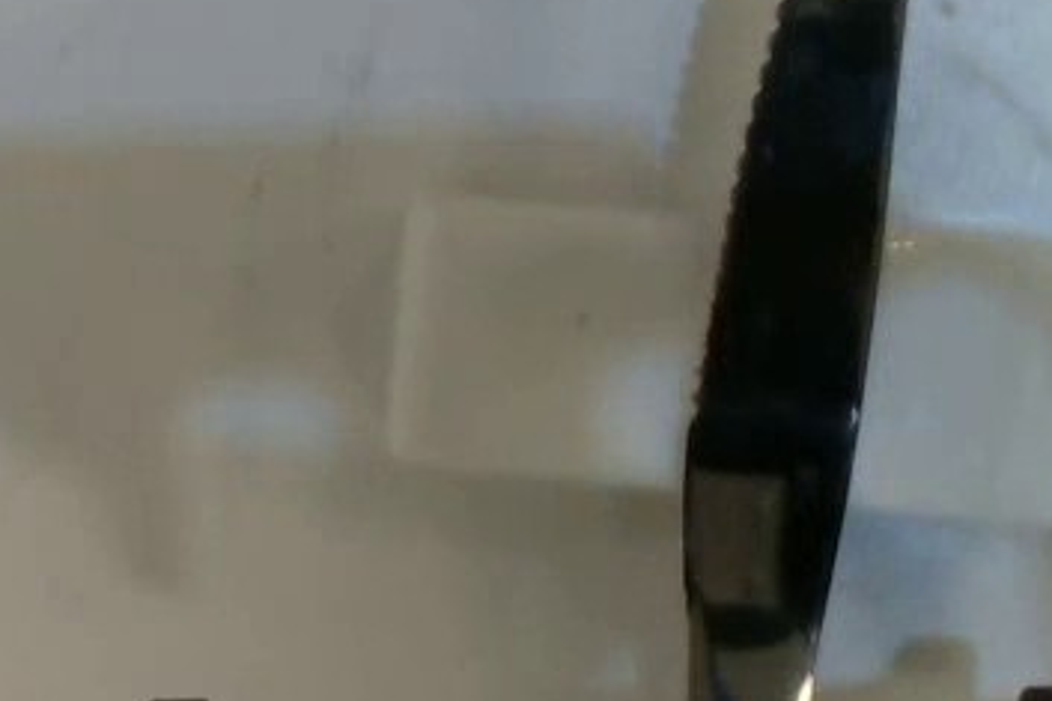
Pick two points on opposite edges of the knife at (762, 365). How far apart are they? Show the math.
Physical span ≈ 1.7 cm
Edge pixels: (703, 356), (865, 381)
Apparent span = √((865 − 703)² + (381 − 356)²) = 164 px
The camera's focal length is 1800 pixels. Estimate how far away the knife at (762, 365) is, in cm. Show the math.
Distance = focal length × physical span / apparent span = 1800 × 1.7 / 164 = 18.7 cm
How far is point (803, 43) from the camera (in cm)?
19.0
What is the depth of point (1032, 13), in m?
0.204
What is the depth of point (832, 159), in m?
0.189
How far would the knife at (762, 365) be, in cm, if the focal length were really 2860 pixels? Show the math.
Distance = focal length × physical span / apparent span = 2860 × 1.7 / 164 = 29.6 cm
